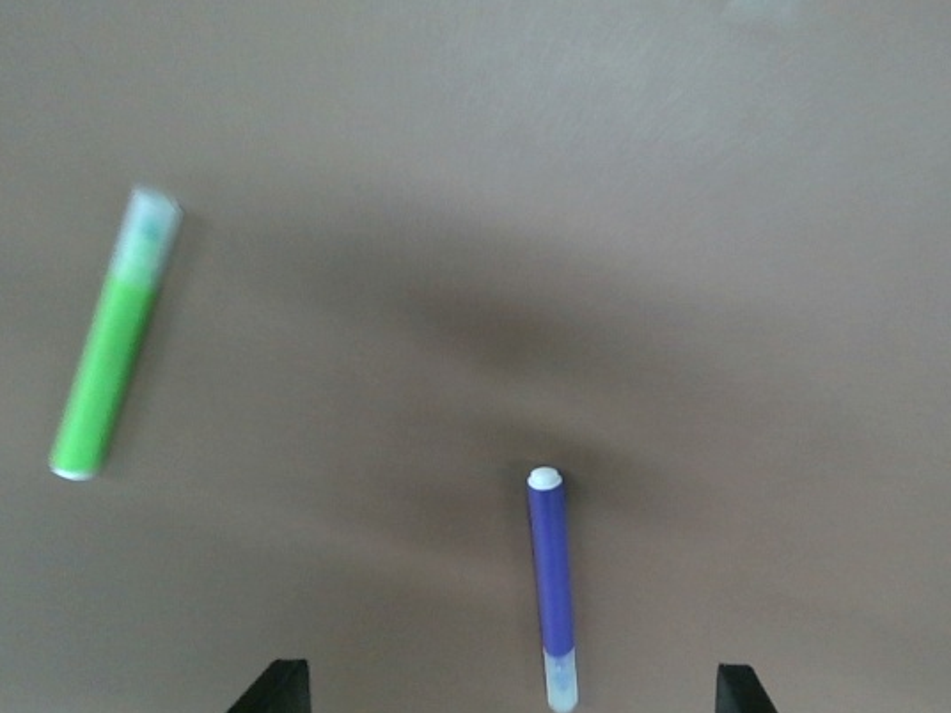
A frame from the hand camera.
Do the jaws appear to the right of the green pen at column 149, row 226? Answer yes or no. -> Yes.
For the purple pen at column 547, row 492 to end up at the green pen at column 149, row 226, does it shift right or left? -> left
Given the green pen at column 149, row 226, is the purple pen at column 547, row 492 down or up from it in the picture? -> down
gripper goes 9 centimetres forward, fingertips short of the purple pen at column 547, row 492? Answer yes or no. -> Yes.
